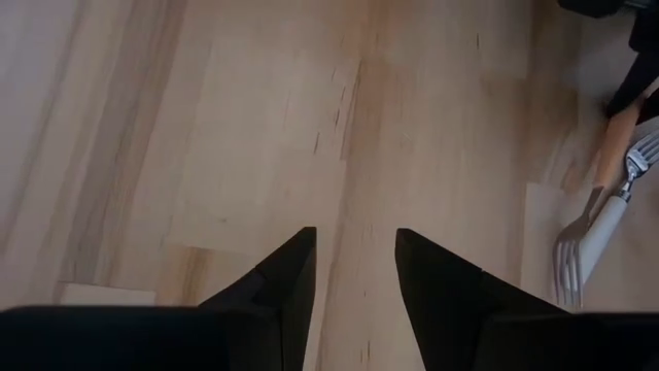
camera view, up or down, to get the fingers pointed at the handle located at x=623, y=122 up
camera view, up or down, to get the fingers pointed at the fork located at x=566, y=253 down
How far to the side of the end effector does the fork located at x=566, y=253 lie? right by 16.4 centimeters
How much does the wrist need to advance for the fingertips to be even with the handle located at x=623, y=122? 16.7 centimeters
